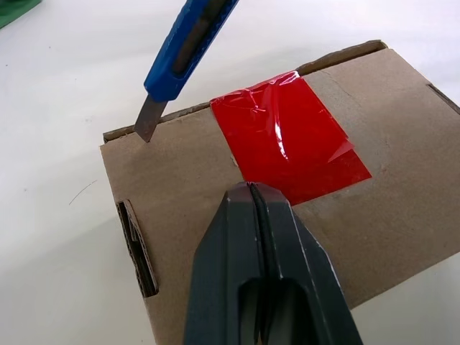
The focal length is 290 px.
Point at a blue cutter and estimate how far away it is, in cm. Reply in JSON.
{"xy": [200, 19], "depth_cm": 8.0}
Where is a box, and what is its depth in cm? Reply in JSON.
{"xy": [384, 228], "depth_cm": 9.2}
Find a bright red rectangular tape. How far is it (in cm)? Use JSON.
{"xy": [288, 144], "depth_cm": 11.0}
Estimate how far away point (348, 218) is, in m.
0.095
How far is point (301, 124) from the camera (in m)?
0.114
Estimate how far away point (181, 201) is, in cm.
10.1
